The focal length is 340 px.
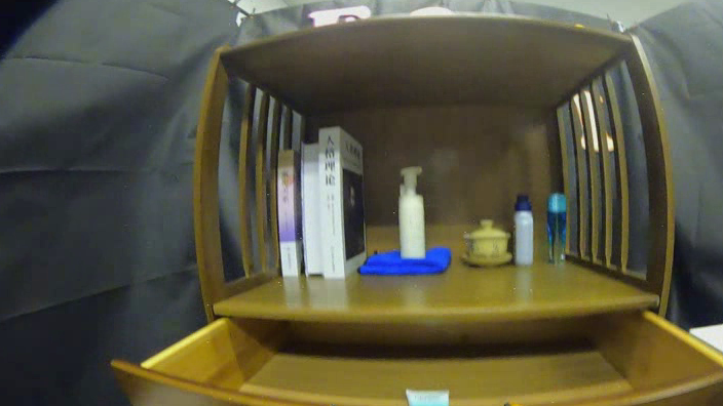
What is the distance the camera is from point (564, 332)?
0.386 m

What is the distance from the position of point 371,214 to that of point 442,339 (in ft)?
1.093

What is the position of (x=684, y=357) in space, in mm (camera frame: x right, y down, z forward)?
(275, 135, 155)

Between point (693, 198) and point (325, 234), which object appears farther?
point (693, 198)

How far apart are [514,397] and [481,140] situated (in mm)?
547

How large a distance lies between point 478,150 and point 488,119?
0.083m

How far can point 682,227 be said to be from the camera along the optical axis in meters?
0.732

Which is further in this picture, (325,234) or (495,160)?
(495,160)

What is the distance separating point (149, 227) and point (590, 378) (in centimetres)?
108.7

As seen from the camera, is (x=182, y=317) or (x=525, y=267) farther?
(x=182, y=317)

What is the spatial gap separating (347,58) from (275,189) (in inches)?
10.45

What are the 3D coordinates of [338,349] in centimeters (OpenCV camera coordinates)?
(-4.0, 24.0, 44.5)

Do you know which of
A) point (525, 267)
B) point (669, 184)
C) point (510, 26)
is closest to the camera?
point (669, 184)

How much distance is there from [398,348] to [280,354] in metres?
0.178

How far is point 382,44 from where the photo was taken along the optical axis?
16.35 inches

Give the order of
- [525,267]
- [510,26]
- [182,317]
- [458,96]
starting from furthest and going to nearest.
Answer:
1. [182,317]
2. [458,96]
3. [525,267]
4. [510,26]

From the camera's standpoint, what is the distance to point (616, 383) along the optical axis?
0.778ft

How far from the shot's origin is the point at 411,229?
1.823ft

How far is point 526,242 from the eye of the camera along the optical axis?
0.504 meters

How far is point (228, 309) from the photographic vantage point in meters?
0.354

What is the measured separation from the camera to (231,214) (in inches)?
35.88

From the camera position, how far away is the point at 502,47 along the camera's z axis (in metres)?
0.394

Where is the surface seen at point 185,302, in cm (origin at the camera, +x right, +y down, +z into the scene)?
(-55.0, 30.9, 88.5)
